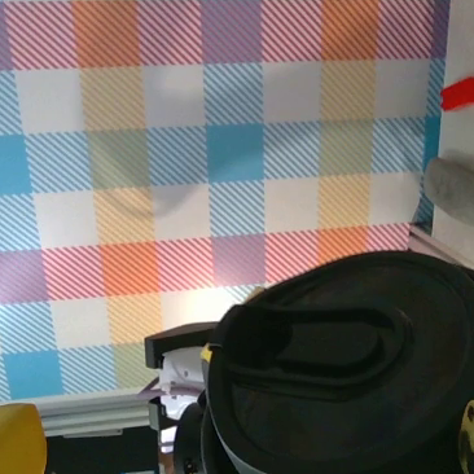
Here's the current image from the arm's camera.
Operator: Which way must you shift to be aligned with the black lid at pixel (345, 373): left or right?
A: left B: right
Robot: B: right
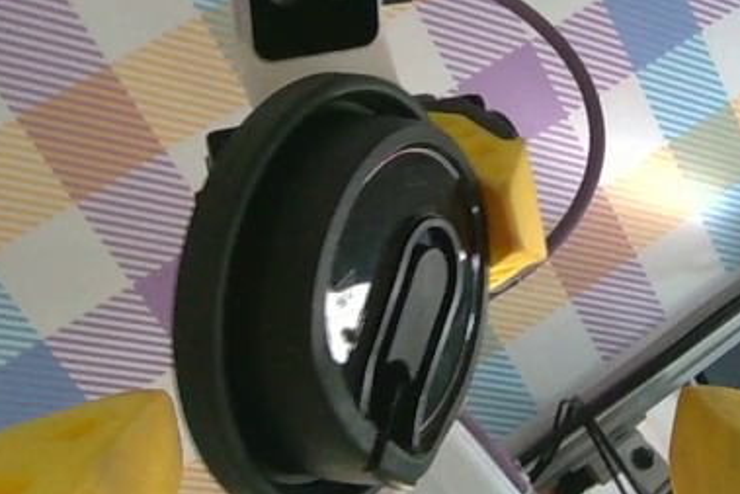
Operator: Which way must you shift to be aligned with the black lid: left or right?
A: right B: left
Robot: B: left
